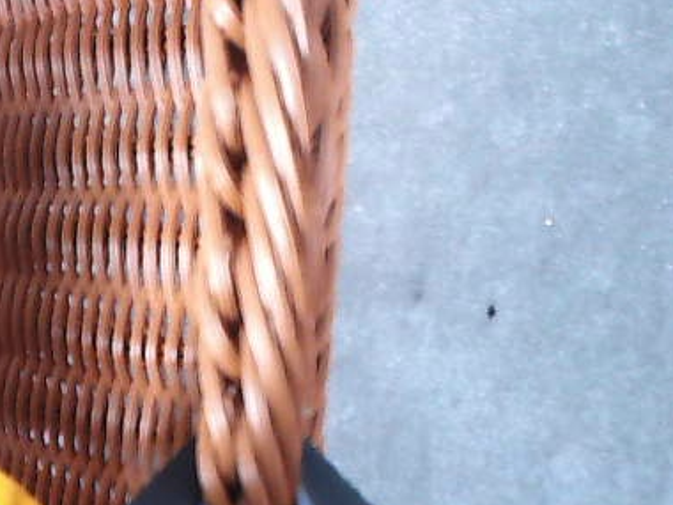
### Camera distance of the spot at (146, 101)?
Options: 34.9 cm | 65.3 cm | 18.6 cm
18.6 cm

### Camera distance of the spot at (546, 296)?
Options: 25.2 cm | 15.7 cm
25.2 cm

### Camera distance of the spot at (652, 62)?
Options: 5.3 cm | 2.4 cm | 25.5 cm | 11.7 cm
25.5 cm

### Camera distance of the spot at (558, 346)?
Options: 24.8 cm | 83.0 cm | 45.4 cm | 151.8 cm
24.8 cm

### Camera distance of the spot at (222, 387)?
Options: 5.2 cm | 9.9 cm | 1.4 cm | 2.7 cm
9.9 cm

